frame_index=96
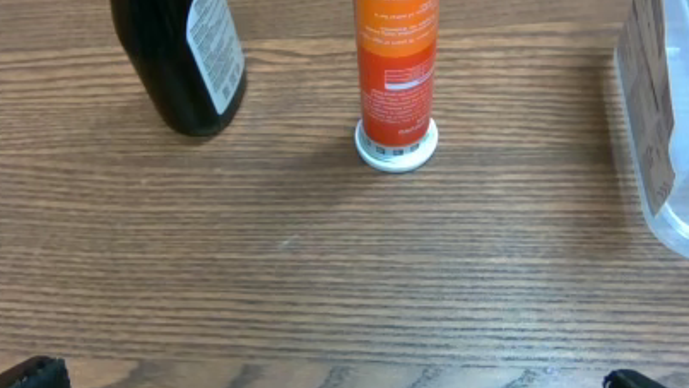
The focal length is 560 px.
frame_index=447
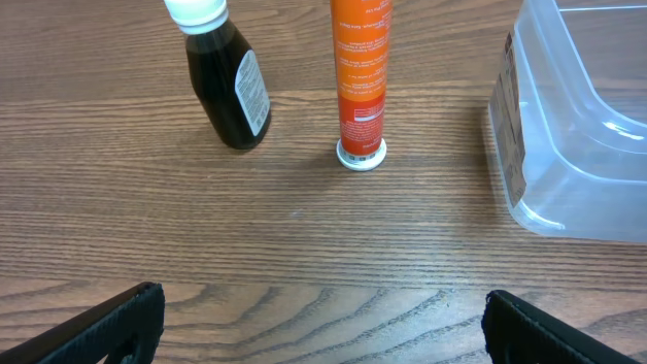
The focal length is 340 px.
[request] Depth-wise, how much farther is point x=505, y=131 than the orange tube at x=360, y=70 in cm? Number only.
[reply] 4.0
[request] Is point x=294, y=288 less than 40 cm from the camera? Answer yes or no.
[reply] yes
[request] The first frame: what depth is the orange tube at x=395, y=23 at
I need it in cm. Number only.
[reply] 16.7
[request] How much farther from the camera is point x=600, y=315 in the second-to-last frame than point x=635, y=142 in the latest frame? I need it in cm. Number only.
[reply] 7.5
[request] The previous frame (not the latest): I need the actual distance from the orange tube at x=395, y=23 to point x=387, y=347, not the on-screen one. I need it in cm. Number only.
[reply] 10.7
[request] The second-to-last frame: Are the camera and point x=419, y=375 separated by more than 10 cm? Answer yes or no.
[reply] yes
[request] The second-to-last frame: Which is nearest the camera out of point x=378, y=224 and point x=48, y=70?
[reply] point x=378, y=224
